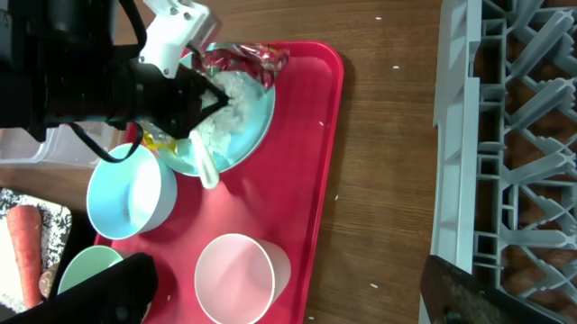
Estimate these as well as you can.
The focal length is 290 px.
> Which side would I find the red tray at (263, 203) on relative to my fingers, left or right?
left
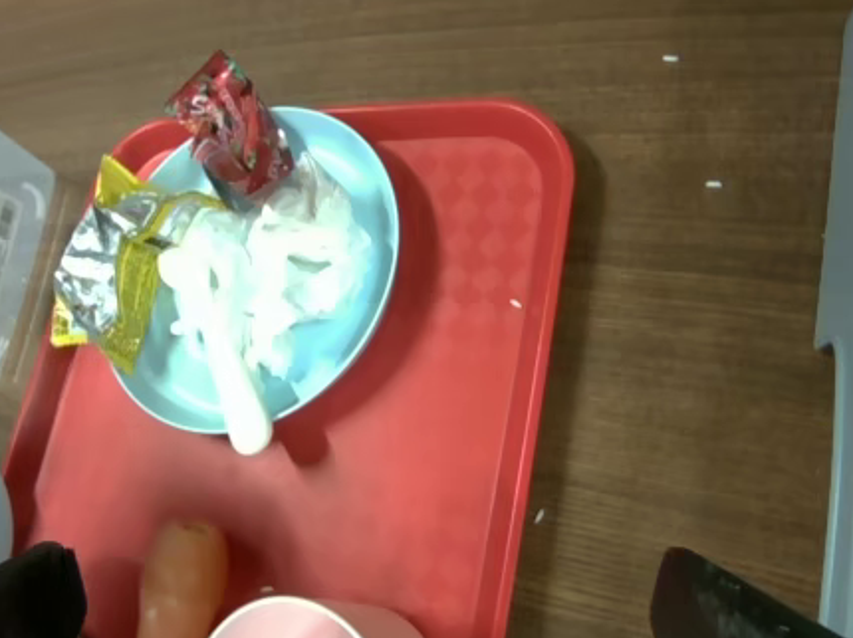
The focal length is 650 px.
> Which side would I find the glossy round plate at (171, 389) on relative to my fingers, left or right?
left
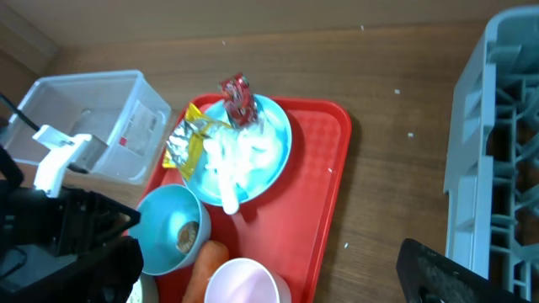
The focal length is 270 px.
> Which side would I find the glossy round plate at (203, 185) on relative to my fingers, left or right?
left
